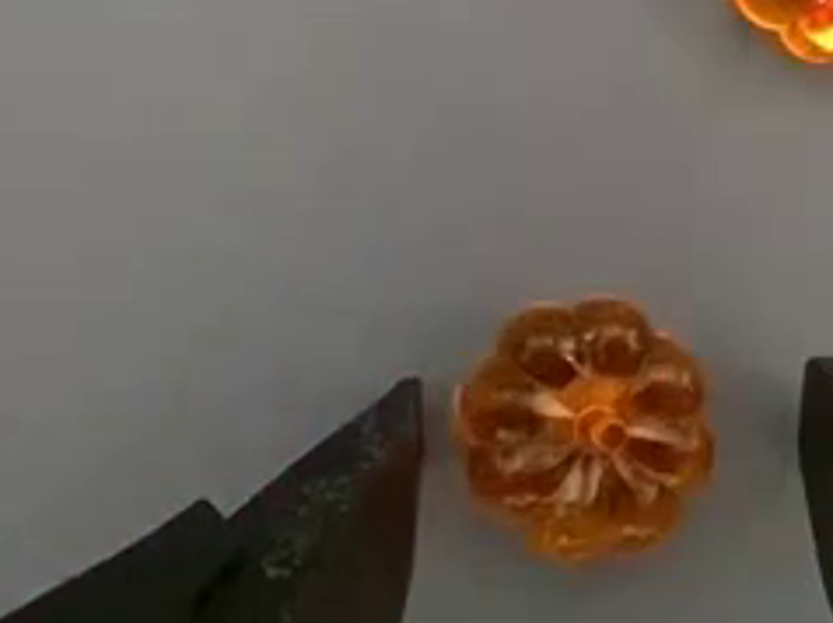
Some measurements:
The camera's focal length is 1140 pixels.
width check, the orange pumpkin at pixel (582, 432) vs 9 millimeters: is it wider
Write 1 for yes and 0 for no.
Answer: 1
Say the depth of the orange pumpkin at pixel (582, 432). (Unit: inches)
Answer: Around 3.9 inches.
